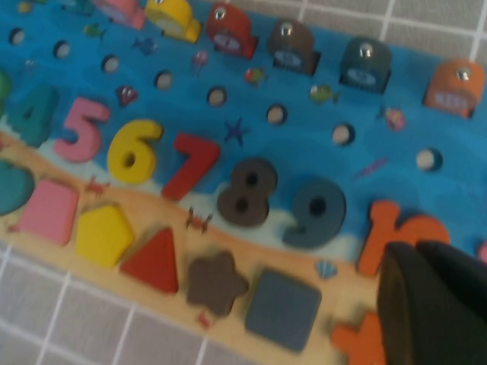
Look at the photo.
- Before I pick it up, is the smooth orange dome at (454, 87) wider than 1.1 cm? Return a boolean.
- true
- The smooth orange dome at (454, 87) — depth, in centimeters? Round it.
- Somewhere near 21 cm.
